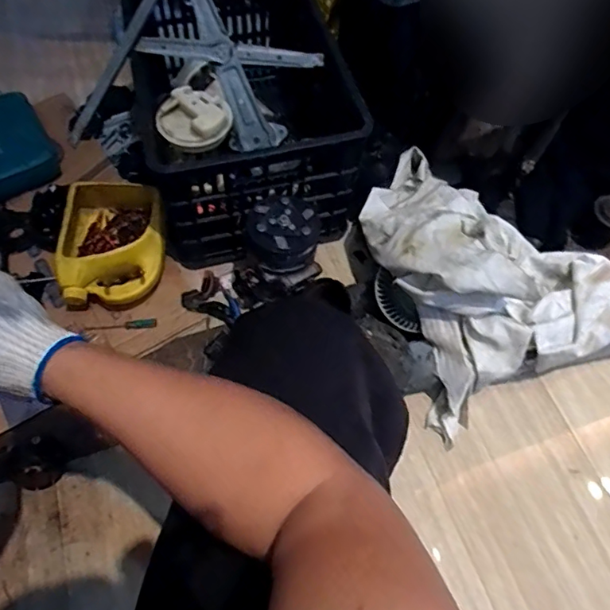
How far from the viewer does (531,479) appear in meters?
0.831

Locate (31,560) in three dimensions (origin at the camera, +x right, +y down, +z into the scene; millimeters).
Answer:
(-389, 362, 724)

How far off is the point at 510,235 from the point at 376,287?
0.309 meters

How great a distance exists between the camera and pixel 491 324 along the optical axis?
77.5 centimetres

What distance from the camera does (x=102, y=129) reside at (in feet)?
3.440

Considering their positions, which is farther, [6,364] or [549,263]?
[549,263]

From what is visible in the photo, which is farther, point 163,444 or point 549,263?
point 549,263

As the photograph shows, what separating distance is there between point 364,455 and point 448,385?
0.424m

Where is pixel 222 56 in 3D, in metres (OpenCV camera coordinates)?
(-0.145, -0.438, 0.873)

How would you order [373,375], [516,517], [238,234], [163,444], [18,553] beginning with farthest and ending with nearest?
[238,234]
[516,517]
[18,553]
[373,375]
[163,444]

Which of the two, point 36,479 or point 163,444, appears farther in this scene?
point 36,479

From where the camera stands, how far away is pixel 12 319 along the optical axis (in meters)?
0.346

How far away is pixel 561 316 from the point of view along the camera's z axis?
80.9 centimetres

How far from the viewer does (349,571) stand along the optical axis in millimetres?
255

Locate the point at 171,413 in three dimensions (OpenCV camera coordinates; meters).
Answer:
(-0.090, 0.072, 0.342)

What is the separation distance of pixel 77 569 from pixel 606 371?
89.8 centimetres

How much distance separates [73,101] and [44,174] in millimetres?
245

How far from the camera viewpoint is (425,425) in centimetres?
85.1

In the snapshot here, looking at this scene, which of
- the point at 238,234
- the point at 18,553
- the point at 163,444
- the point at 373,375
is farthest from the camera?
the point at 238,234

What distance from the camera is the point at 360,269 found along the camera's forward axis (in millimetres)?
1002

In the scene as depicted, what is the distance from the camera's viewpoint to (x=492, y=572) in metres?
0.769

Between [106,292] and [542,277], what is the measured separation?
2.405 ft

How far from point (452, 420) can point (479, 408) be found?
0.064 meters
